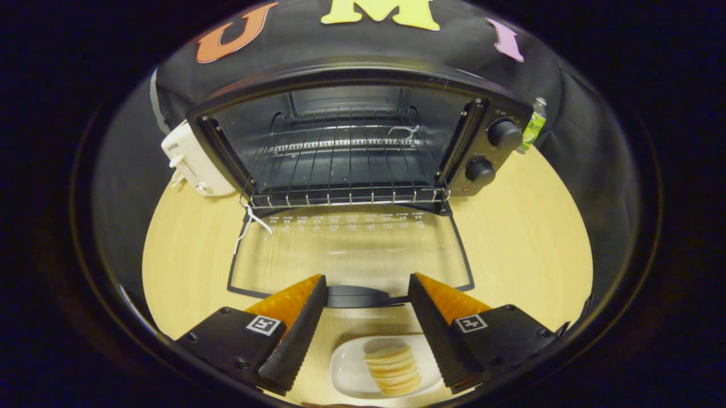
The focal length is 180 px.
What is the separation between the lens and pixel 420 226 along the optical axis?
220 mm

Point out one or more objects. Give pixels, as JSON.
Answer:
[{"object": "white appliance", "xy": [193, 162]}, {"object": "white plate", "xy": [349, 369]}, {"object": "black toaster oven", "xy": [351, 141]}, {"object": "white string", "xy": [252, 217]}, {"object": "small bottle", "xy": [531, 126]}, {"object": "wire rack", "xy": [346, 165]}]

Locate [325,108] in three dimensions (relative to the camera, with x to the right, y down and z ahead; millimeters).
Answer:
(-83, -218, 297)

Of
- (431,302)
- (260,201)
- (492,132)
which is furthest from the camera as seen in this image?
(260,201)

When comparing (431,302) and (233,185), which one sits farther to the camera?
(233,185)

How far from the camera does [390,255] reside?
0.650ft

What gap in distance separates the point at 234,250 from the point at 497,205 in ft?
1.32

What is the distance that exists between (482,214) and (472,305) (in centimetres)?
19.7

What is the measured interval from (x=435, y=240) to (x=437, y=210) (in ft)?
0.15

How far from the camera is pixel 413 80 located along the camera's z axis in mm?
100

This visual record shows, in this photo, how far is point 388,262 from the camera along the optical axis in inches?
7.63

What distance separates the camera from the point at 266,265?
0.19 meters

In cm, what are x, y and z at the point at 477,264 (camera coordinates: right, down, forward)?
(14.2, 8.6, 19.3)

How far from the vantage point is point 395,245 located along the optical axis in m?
0.21

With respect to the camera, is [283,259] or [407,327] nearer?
[407,327]

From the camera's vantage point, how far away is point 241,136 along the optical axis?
146 mm

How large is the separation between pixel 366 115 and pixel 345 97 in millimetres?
59

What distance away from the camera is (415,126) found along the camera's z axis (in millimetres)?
249
